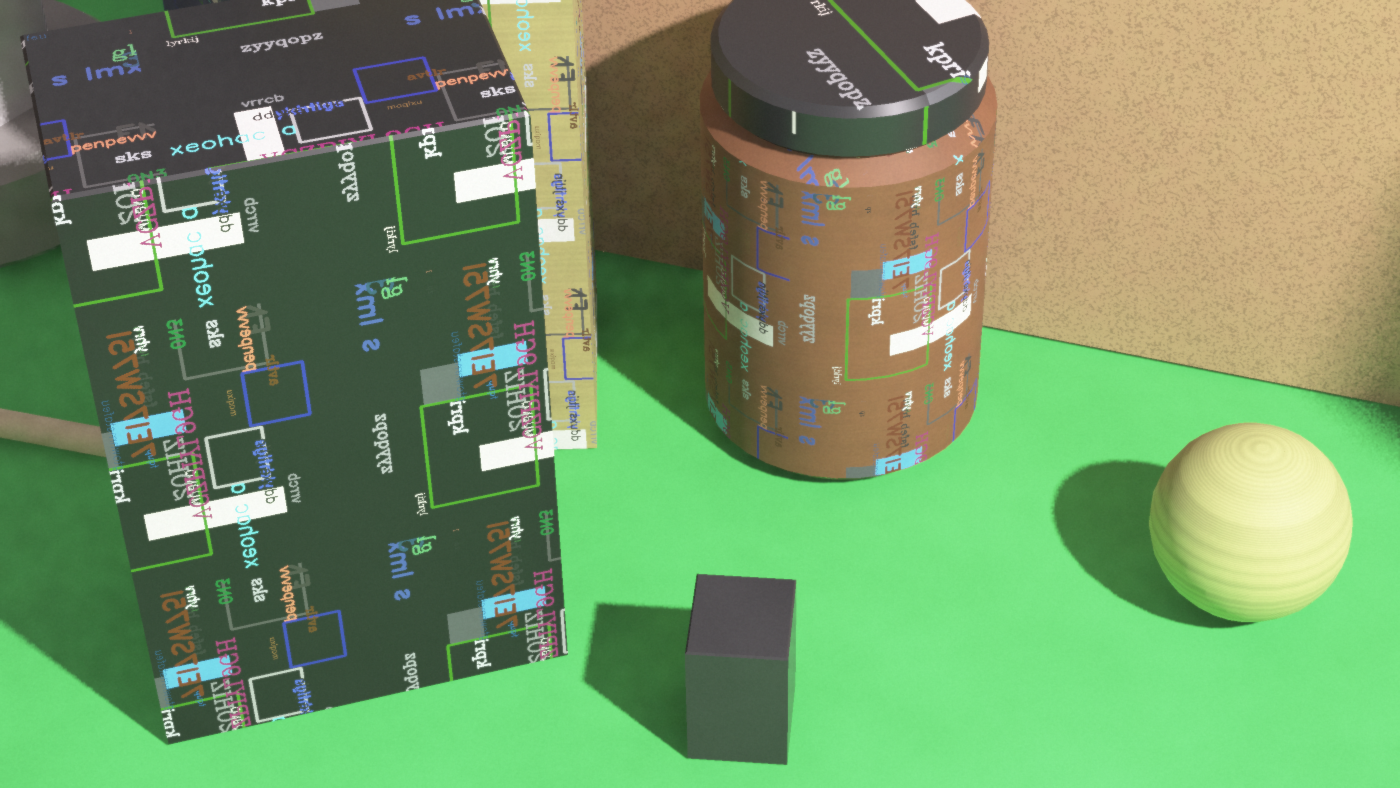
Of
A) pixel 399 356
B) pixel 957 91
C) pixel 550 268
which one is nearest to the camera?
pixel 399 356

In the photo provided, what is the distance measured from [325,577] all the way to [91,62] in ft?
0.431

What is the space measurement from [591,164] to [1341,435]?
223 millimetres

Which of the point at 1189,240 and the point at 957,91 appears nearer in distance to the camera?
the point at 957,91

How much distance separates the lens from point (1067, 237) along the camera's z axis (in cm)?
72.5

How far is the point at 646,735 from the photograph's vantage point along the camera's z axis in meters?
0.640

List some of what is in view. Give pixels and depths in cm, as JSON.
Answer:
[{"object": "ball", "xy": [1250, 522], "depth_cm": 63.3}, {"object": "box", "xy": [310, 344], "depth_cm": 57.6}]

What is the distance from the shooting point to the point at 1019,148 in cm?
71.2

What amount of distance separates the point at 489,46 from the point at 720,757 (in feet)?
0.587

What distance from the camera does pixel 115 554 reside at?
2.266 ft

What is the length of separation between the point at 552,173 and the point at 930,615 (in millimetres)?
146

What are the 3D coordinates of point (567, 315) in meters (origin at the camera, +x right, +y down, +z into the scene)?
(-0.034, -0.020, 0.688)

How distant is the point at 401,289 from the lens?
1.881 feet

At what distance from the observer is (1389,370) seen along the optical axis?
0.718 meters

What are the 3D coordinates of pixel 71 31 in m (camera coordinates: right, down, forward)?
(-0.137, -0.079, 0.581)

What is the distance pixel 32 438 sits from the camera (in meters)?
0.720

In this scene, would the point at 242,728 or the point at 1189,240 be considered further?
the point at 1189,240

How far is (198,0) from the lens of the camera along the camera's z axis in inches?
31.71
